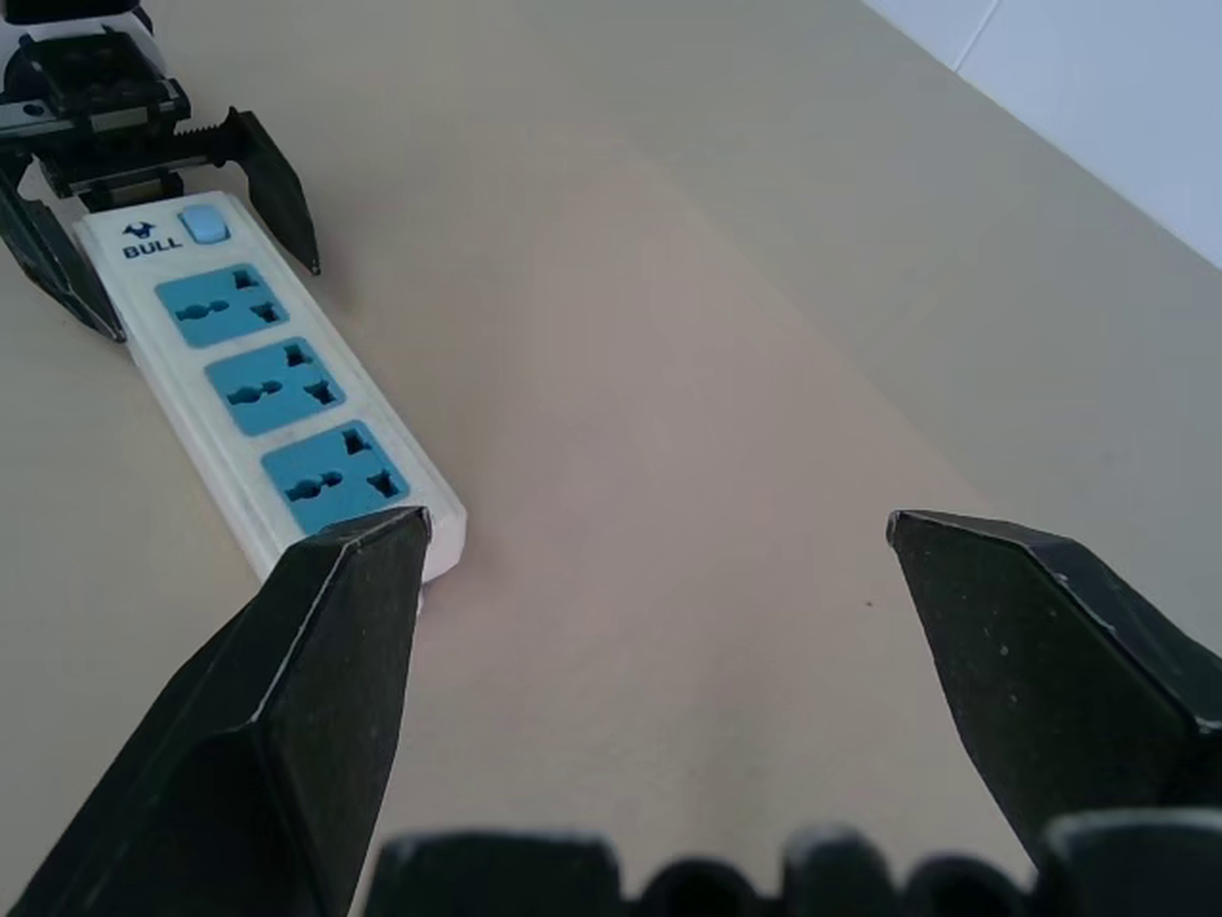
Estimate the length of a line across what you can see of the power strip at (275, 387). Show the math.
Physical size ≈ 5.9 cm
Endpoints: (188, 450), (341, 340)
Size in the image = √((341 − 188)² + (450 − 340)²) = 188 px
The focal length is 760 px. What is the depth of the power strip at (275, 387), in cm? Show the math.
Depth = focal length × physical size / size in the image = 760 × 5.9 / 188 = 23.9 cm
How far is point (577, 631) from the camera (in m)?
0.245
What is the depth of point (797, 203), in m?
0.423
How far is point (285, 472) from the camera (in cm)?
22.0
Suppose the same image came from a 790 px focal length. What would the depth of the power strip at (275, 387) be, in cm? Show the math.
Depth = focal length × physical size / size in the image = 790 × 5.9 / 188 = 24.8 cm
